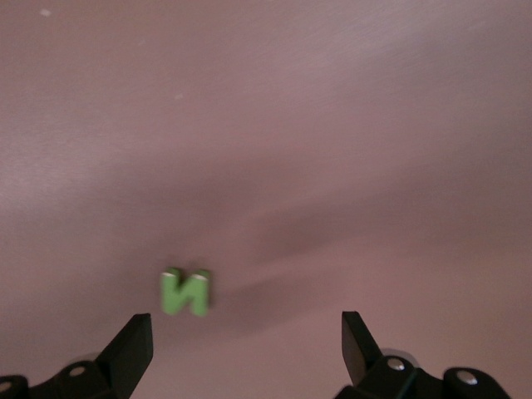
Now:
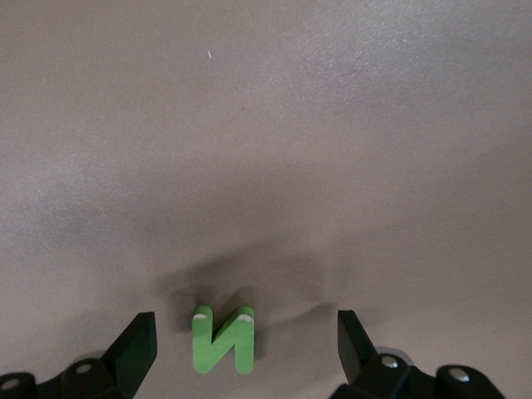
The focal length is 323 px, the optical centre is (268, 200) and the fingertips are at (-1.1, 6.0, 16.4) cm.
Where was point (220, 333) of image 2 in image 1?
[183, 287]
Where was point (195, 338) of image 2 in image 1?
[165, 289]
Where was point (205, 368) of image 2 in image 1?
[170, 311]
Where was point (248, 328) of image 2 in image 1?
[202, 285]
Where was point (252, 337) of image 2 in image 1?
[207, 292]
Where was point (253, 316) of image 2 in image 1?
[209, 277]
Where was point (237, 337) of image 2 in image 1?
[195, 290]
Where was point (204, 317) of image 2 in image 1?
[171, 275]
